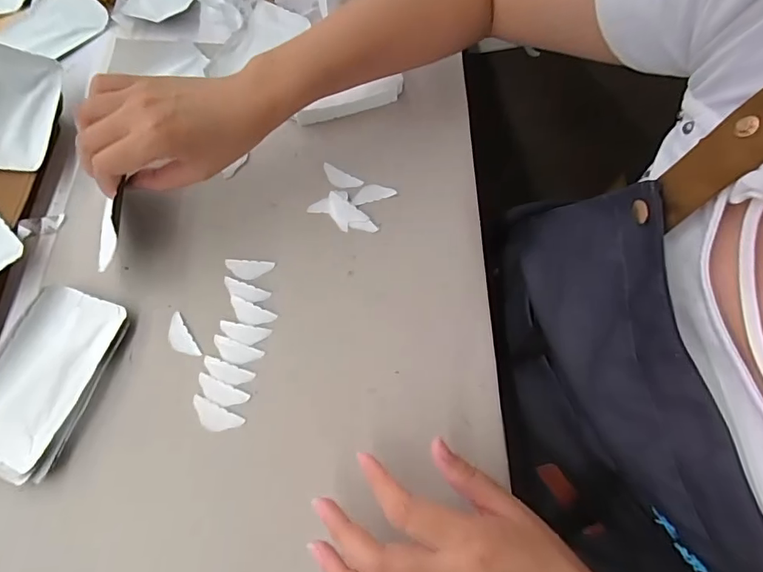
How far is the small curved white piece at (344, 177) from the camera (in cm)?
42.3
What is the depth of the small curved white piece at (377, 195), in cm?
41.6
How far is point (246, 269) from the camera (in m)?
0.381
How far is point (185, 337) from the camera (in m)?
0.356
